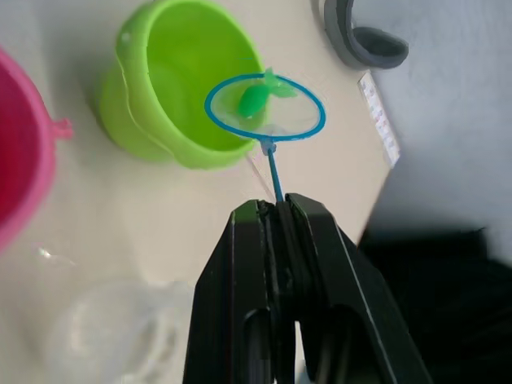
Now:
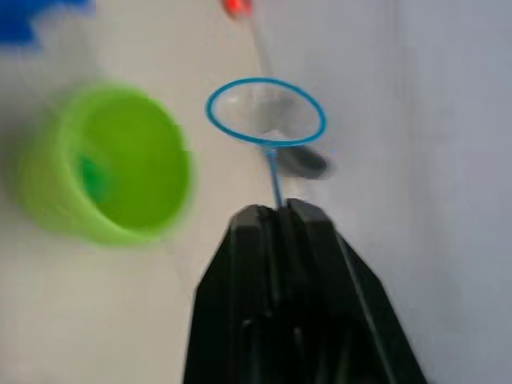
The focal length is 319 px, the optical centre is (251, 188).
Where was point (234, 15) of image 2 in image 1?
out of view
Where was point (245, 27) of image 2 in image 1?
out of view
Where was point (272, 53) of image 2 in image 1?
out of view
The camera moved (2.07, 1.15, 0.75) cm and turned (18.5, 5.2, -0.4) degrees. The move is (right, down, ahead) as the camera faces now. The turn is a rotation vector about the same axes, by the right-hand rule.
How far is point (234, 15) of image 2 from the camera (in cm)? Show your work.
In image 1: out of view, so can't triangulate
Depth ≈ 50.9 cm
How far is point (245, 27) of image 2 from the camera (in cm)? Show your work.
In image 1: out of view, so can't triangulate
Depth ≈ 52.5 cm
